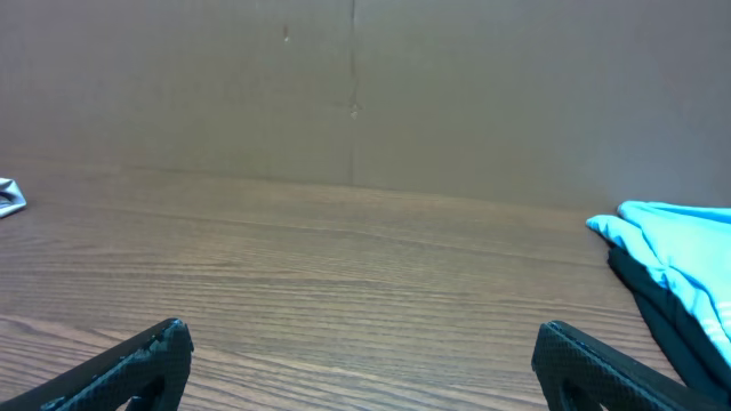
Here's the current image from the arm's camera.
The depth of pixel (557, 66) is 20.2 in.
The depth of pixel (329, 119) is 23.4 in.
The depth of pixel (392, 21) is 20.3 in.
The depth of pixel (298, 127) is 24.0 in.
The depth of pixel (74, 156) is 27.7 in.
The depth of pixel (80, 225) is 19.5 in.
